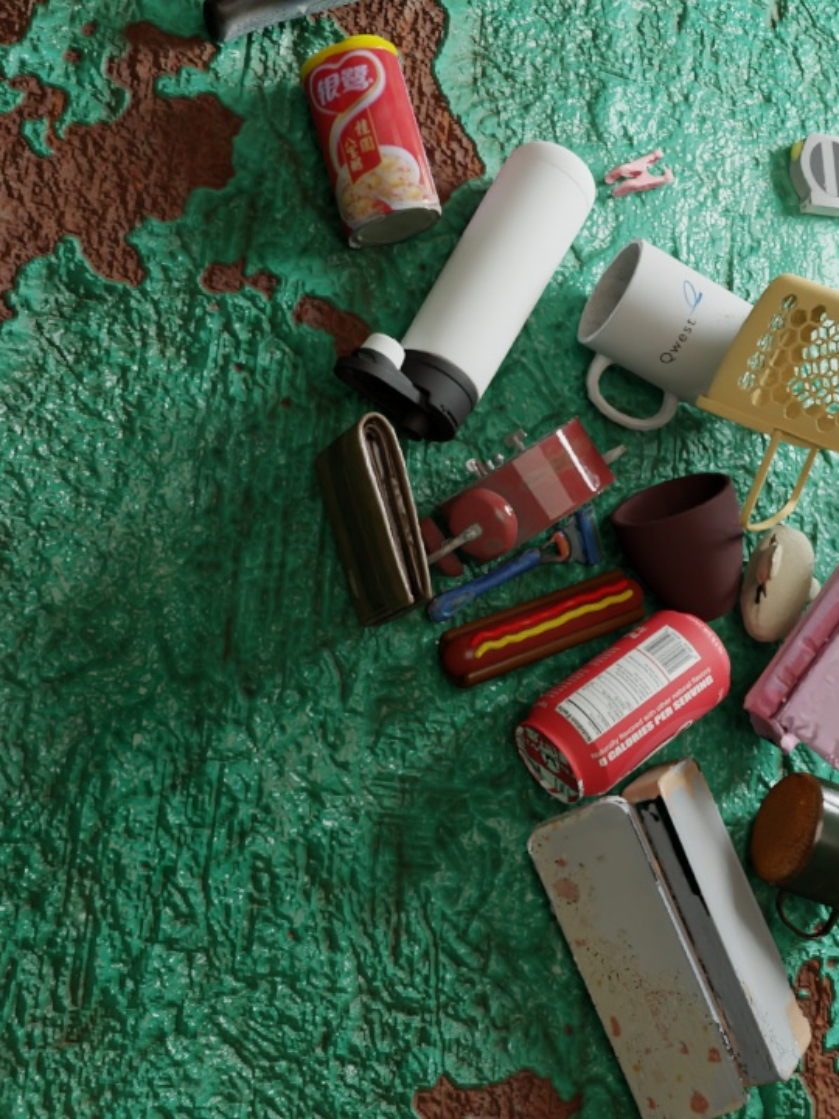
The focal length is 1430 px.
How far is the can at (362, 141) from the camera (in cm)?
95.1
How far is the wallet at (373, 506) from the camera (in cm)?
88.4
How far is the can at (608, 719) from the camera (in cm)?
94.7
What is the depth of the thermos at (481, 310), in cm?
95.5
